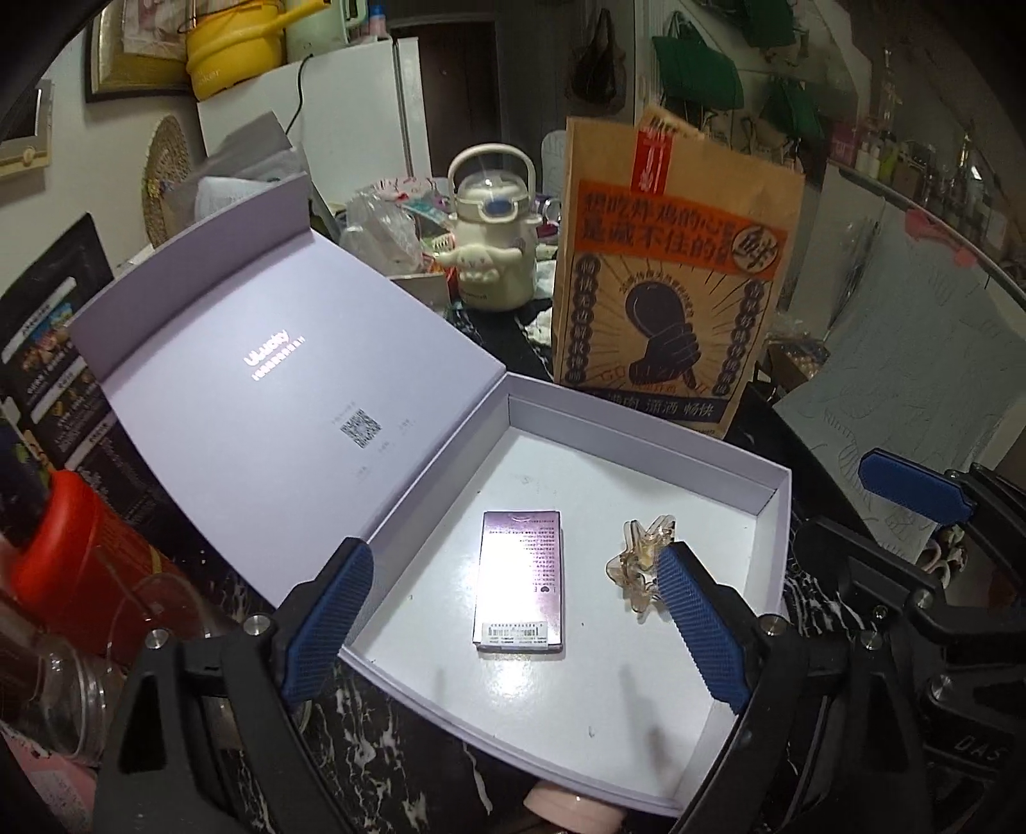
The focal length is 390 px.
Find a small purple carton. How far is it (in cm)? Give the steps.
Position in the image: (521, 581)
Opposite edges: (477, 582), (563, 582)
Apparent size = 563 - 477 = 86 px
True size ~ 5.1 cm
Depth = focal length * true size / apparent size = 390 * 5.1 / 86 = 23.1 cm
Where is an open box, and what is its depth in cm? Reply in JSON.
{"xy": [773, 507], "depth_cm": 22.4}
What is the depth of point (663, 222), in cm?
19.2
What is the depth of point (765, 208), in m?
0.17
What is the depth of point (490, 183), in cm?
35.5
